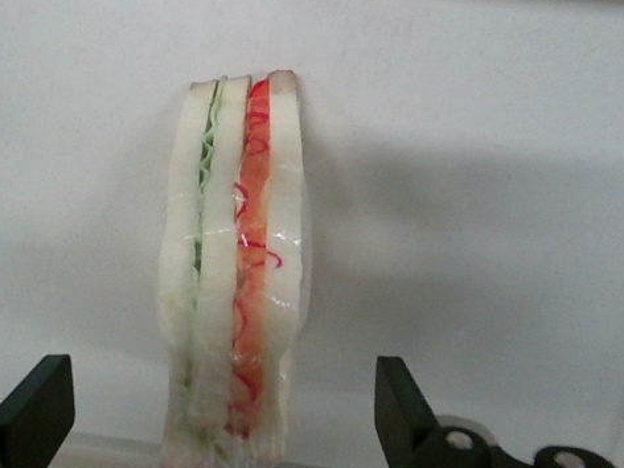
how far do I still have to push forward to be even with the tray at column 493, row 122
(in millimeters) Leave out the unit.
67
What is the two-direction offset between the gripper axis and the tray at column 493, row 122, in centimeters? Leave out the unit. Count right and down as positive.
[+10.9, -7.5]
